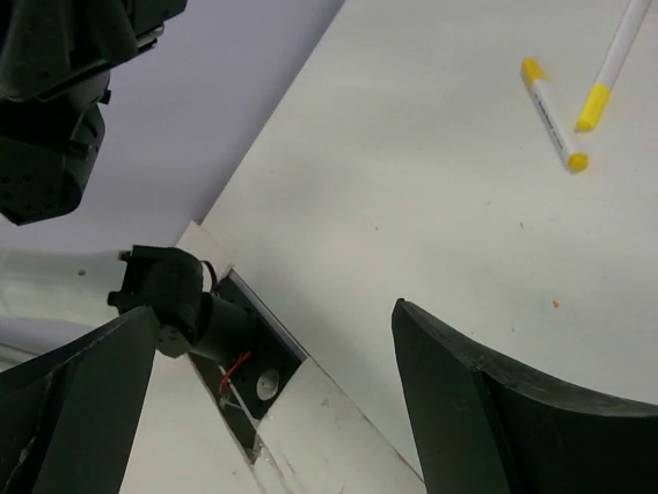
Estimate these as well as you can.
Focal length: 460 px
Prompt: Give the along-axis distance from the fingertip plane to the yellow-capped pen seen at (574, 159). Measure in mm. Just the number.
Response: 164

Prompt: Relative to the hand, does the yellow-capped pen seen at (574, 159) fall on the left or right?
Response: right

